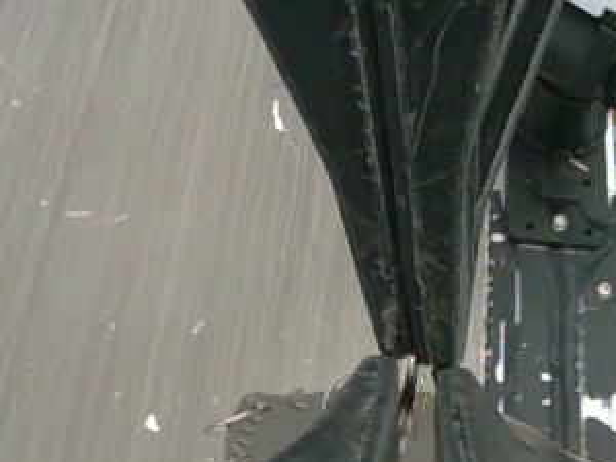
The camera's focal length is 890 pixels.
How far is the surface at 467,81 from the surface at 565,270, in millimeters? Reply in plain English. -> Estimated: 477mm.
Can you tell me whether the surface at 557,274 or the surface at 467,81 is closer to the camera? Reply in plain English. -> The surface at 467,81 is the nearer one.
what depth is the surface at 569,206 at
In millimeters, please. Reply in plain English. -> Its depth is about 581mm.
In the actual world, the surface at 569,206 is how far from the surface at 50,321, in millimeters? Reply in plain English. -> Roughly 338mm.
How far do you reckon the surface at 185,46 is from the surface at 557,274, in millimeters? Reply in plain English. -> The distance is about 318mm.
